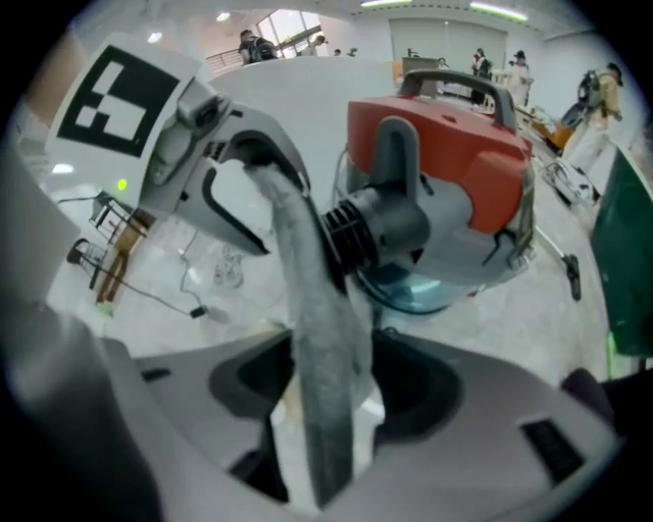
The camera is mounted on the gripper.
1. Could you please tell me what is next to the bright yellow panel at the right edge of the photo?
The panel at the right edge is actually dark green, not yellow.
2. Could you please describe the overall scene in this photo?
A wide, round-edged view shows a bright indoor space with a pale, glossy floor, where a red and grey machine with a carrying handle and a black ribbed part sits close to the camera. Grey gripper parts and a white panel with a black-and-white square marker are also close by. Several people are in the background, along with cables on the floor and a dark green panel at the right.
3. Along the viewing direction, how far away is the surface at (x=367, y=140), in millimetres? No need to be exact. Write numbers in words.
one hundred twelve millimetres
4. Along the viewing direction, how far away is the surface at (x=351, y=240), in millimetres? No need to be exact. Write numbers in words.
one hundred millimetres
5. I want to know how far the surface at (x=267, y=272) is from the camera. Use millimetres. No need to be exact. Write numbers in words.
five hundred sixty-three millimetres
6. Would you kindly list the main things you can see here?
Red and grey machine, gripper parts, square marker, cables, people, green panel
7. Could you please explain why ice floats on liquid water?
Ice floats because water expands as it freezes, making ice less dense than liquid water.
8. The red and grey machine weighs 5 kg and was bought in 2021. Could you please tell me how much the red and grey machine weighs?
5 kg
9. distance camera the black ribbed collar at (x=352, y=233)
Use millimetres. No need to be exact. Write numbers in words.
ninety-eight millimetres
